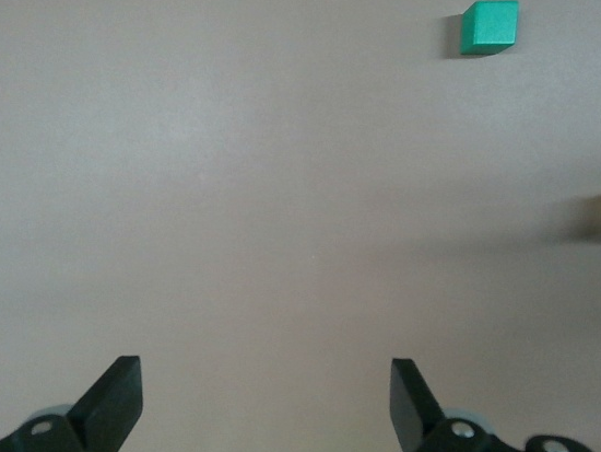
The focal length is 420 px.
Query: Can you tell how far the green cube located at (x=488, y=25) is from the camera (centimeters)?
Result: 49.8 cm
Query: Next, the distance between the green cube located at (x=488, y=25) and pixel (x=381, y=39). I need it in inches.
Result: 5.0 in
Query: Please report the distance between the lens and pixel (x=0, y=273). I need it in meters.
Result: 0.627 m
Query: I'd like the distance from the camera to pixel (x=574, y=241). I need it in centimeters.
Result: 58.2 cm
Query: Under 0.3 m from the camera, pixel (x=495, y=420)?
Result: Nope
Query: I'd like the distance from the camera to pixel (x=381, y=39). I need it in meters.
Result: 0.549 m
